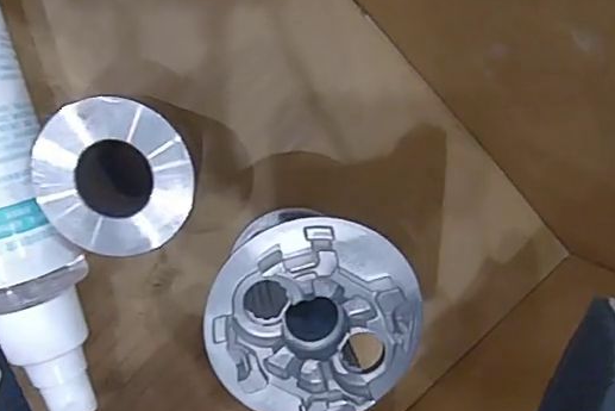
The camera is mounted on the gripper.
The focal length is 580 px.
> Suppose I rotate this shot 90° counterclockwise to make it portrait. Will the short metal cylinder at (111, 170) sit higher or lower in the frame than the round metal hub at (307, 319)?
lower
> Sliding the round metal hub at (307, 319) straight sideways in the image until it meets the short metal cylinder at (111, 170), which direction would it travel: right or left?
left
